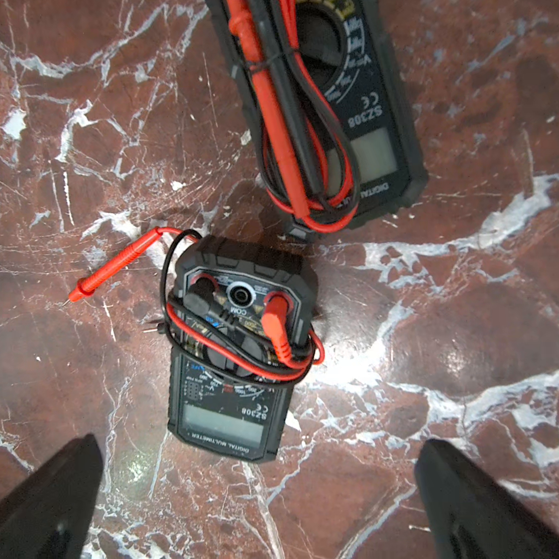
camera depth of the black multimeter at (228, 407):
18.0 cm
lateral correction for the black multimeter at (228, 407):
left
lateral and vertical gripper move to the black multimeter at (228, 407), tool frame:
1.6 cm left, 5.8 cm down
